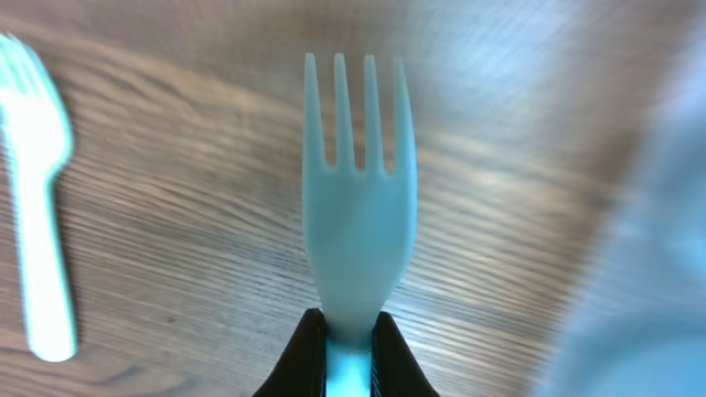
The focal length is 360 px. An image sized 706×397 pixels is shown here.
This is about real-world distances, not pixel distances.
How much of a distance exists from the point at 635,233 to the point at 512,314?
6.3cm

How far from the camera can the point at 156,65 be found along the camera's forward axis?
14.6 centimetres

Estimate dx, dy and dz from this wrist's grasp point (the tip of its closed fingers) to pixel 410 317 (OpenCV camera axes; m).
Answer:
(0.028, 0.023, 0.078)

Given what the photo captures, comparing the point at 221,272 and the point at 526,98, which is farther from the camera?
the point at 221,272

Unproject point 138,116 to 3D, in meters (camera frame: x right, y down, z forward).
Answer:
(-0.093, -0.036, 0.153)

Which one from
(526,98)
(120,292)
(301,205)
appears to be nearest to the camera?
(526,98)

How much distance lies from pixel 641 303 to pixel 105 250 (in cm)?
25.5

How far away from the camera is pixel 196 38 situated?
0.142m

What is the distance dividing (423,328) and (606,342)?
0.087 metres

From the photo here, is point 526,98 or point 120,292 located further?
point 120,292

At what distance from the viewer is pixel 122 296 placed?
182mm

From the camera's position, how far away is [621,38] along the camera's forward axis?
0.431ft

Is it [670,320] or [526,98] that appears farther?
[670,320]

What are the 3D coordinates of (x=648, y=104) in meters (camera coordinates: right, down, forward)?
(0.114, -0.037, 0.137)

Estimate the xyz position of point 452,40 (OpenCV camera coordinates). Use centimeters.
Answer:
(3.7, -6.1, 13.6)

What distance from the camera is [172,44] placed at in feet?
0.469

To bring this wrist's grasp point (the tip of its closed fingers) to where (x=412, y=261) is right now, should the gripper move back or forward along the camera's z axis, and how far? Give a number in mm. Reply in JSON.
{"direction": "forward", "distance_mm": 69}

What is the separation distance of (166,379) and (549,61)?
24.3cm

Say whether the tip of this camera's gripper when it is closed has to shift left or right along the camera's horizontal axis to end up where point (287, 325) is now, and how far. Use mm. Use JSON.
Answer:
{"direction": "left", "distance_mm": 33}

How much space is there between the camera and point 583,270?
160mm

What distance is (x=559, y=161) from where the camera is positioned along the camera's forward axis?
0.146 m

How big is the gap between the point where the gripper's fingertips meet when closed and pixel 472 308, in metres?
0.096

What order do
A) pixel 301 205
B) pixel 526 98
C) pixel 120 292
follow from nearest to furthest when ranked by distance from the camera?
1. pixel 526 98
2. pixel 301 205
3. pixel 120 292

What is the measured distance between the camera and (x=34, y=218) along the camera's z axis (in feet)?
0.530

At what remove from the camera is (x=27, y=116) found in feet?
0.485

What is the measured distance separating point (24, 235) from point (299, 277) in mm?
128
